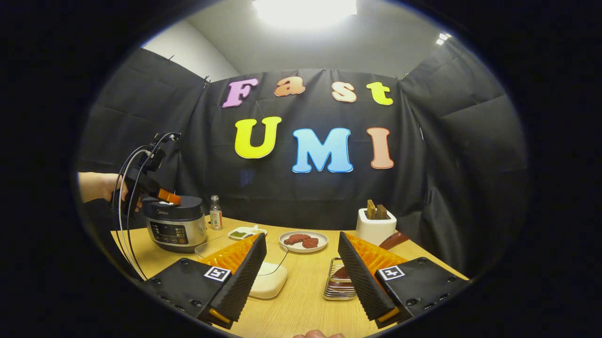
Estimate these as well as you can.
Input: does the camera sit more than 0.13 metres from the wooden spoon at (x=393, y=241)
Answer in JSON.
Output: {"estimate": true}
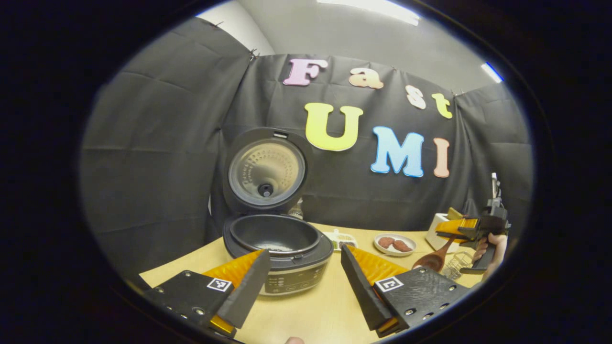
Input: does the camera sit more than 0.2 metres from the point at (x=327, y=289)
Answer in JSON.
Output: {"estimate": true}
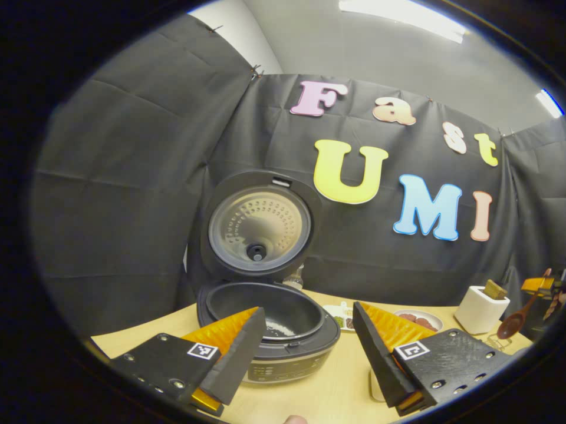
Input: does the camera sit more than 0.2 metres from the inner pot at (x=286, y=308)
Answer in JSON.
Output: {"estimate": true}
